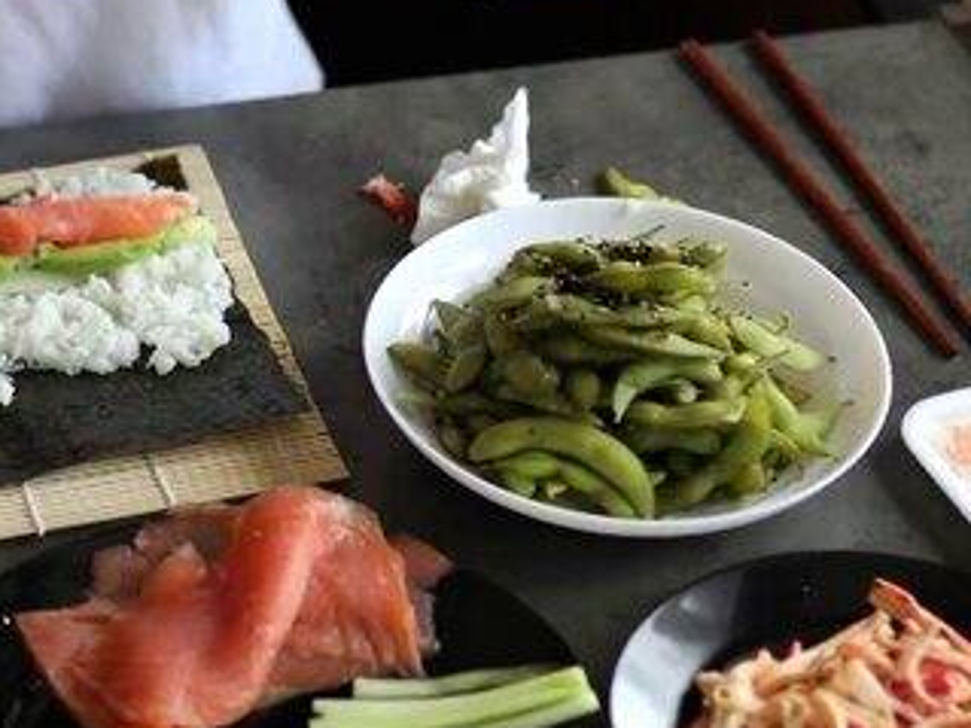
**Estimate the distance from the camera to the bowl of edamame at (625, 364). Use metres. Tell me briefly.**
Close to 1.25m.

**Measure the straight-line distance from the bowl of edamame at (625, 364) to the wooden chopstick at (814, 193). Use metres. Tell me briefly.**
Looks like 0.21m.

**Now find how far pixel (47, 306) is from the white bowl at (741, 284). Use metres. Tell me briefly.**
roughly 0.29m

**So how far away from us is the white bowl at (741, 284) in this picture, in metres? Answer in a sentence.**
The depth is 1.34m.

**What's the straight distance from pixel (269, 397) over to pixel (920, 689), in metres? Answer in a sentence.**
I'd say 0.29m.

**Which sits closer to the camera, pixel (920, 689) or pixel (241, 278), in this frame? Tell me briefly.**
Pixel (920, 689), I think.

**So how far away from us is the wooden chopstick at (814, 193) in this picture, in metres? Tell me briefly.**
Roughly 1.41m from the viewpoint.

